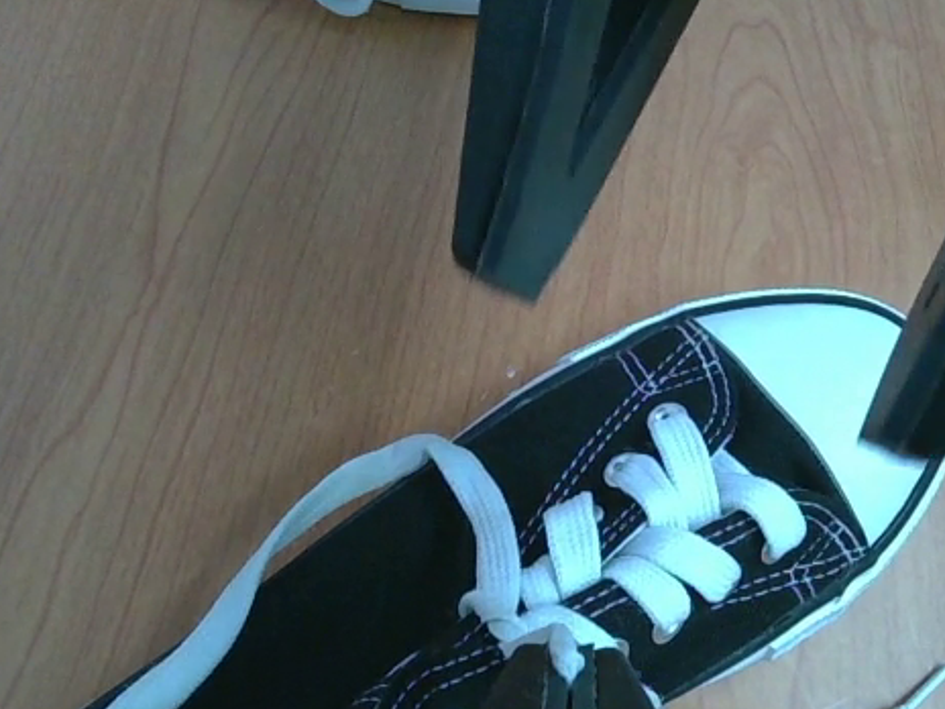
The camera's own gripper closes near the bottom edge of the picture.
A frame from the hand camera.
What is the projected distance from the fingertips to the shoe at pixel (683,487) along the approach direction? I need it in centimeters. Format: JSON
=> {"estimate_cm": 7.5}
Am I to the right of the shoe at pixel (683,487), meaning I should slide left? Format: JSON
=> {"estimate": false}
